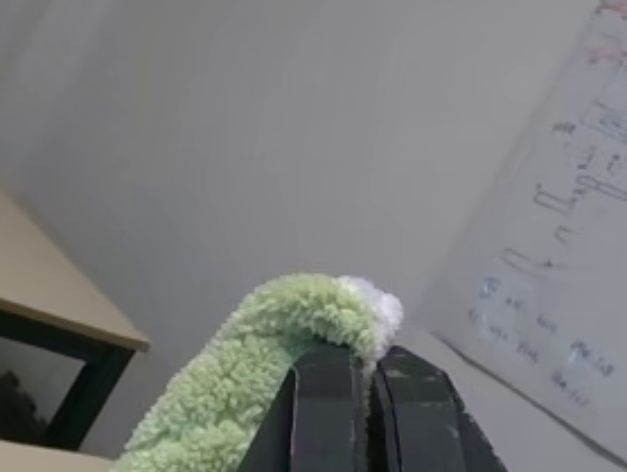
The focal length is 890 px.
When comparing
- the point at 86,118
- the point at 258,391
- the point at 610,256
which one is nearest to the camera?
the point at 258,391

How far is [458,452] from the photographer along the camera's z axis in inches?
3.85

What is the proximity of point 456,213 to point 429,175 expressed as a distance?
3.81 inches

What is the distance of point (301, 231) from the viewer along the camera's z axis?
5.645 ft

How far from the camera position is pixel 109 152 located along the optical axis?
2.15 m

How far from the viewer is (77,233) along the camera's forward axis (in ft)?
7.00

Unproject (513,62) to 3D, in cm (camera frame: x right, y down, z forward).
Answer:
(33.8, -29.3, 155.1)

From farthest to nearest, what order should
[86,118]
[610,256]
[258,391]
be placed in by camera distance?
1. [86,118]
2. [610,256]
3. [258,391]

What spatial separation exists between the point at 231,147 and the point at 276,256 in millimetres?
299

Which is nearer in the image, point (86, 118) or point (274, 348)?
point (274, 348)

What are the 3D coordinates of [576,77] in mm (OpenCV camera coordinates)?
(420, -251, 1464)

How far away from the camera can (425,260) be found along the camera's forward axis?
5.032 feet

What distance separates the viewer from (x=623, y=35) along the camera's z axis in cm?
144.0

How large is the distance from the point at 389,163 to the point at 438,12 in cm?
30.0

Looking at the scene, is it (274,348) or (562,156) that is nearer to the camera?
(274,348)

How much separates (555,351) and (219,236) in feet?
2.53

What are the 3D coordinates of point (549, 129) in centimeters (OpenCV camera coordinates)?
(37.9, -16.9, 146.5)

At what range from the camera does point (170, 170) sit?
2.00 metres

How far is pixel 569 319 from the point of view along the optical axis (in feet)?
4.41

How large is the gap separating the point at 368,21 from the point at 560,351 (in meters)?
0.78

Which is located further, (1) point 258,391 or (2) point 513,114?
(2) point 513,114

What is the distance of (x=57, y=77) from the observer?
239.3 cm

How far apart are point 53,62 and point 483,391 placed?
1.60 m
